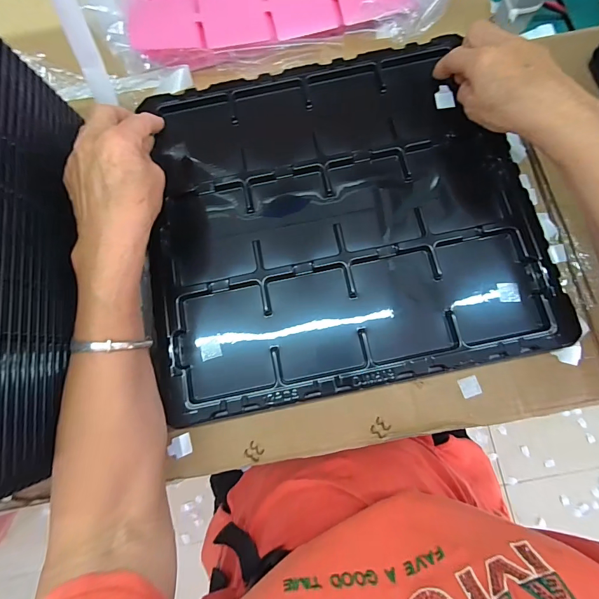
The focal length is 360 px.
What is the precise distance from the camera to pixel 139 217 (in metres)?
0.271

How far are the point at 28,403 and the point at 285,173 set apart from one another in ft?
0.921

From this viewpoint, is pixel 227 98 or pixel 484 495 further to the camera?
pixel 484 495

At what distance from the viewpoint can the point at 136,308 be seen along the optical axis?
11.02 inches

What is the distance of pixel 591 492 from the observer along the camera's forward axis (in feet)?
3.470

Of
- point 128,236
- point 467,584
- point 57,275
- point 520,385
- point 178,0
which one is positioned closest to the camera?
point 467,584

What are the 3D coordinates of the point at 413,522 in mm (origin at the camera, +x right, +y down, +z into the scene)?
(81, 153, 266)

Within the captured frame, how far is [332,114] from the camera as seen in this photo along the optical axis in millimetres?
361

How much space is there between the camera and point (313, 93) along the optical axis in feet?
1.181

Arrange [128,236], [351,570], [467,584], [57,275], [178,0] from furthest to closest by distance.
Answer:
1. [178,0]
2. [57,275]
3. [128,236]
4. [351,570]
5. [467,584]

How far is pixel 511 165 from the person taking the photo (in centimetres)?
33.6

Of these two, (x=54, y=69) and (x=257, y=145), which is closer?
(x=257, y=145)

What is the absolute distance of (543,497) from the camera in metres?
1.062

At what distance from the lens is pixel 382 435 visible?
35.3 cm

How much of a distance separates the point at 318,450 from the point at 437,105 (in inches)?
14.62

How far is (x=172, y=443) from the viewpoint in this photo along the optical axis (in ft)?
1.190

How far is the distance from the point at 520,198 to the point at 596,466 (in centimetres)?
112.1

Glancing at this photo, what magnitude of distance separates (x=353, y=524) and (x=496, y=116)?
34.0cm

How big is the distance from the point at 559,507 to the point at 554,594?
1.139 m

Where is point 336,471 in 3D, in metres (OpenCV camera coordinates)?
(0.036, 0.159, 0.355)

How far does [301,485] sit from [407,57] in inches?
17.60

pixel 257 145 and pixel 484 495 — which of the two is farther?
pixel 484 495

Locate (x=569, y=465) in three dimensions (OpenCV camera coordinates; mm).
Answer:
(780, 467, 1063)
